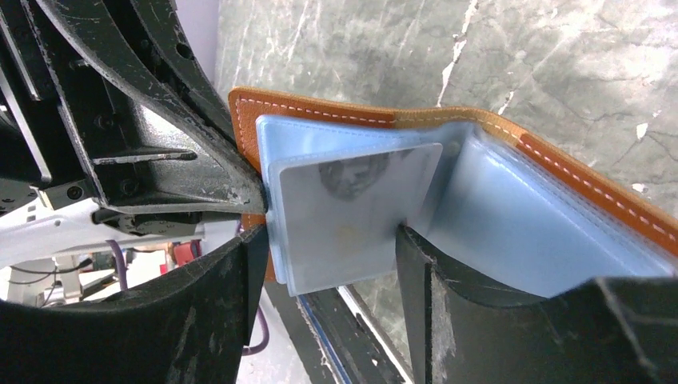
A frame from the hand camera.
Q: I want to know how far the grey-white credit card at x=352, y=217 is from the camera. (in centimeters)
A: 12.9 centimeters
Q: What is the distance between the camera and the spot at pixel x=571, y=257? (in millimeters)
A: 100 millimeters
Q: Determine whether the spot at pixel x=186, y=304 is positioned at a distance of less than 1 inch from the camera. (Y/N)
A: N
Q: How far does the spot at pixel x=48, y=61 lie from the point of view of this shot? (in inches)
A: 5.1 inches
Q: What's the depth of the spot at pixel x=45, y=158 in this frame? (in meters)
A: 0.144 meters
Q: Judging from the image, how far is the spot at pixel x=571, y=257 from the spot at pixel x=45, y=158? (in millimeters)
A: 200 millimeters
